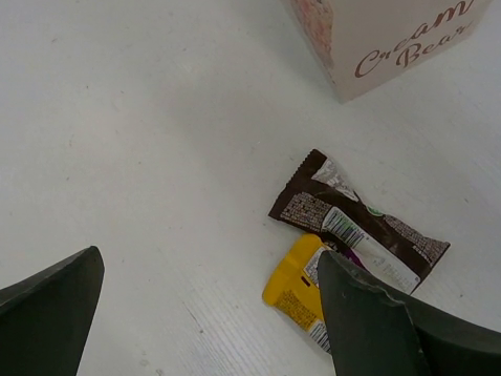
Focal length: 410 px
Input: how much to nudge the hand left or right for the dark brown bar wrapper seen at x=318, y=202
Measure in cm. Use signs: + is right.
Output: 7.1
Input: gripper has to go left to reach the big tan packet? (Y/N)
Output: N
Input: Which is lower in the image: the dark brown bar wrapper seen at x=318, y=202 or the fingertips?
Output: the fingertips
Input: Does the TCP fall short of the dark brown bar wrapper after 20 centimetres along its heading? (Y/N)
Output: N
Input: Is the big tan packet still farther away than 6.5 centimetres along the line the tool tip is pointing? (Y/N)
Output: Y
